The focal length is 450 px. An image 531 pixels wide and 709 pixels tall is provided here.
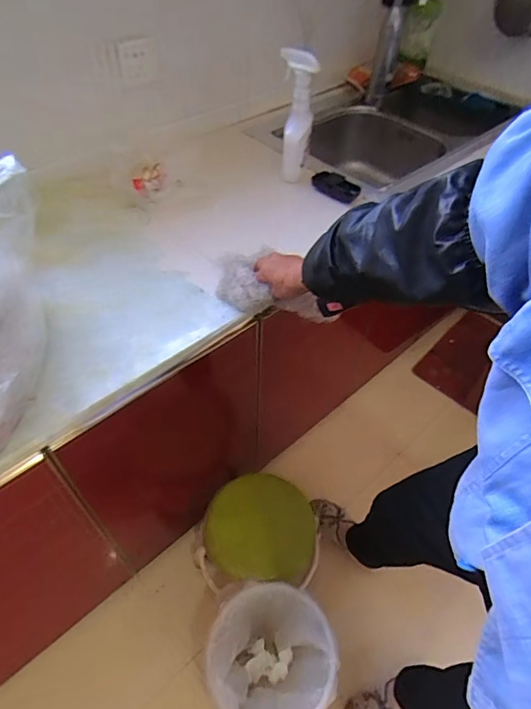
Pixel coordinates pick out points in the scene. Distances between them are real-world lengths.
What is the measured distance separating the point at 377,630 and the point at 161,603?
1.778 feet

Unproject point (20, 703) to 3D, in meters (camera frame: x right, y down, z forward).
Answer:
(-0.538, 0.768, 0.995)

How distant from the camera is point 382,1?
1289 mm

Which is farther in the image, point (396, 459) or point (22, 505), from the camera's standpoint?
point (396, 459)

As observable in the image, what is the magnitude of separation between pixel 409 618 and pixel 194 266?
39.15 inches

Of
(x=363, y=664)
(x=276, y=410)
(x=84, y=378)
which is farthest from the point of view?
(x=276, y=410)

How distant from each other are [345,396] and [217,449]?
48.3cm

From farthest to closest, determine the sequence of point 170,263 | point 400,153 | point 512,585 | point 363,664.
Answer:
point 400,153
point 363,664
point 170,263
point 512,585

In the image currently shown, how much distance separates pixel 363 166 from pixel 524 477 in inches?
56.75

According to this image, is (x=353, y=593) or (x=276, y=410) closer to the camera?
(x=353, y=593)

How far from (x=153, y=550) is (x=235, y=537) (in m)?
0.260

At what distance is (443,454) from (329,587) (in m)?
0.603

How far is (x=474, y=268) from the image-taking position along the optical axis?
0.353 m

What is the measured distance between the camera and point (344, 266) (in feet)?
1.666

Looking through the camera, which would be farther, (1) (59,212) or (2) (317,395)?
(2) (317,395)

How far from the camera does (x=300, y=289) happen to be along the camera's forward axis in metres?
0.681

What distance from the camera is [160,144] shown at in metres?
1.033

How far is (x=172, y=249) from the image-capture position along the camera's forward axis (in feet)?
3.007

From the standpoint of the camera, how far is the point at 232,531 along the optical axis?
1055 mm

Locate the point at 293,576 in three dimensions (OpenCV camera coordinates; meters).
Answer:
(0.068, 0.533, 1.084)

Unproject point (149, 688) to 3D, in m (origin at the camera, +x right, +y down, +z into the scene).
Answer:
(-0.274, 0.789, 1.070)

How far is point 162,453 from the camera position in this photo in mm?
1171

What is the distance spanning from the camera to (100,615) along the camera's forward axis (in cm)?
110.1
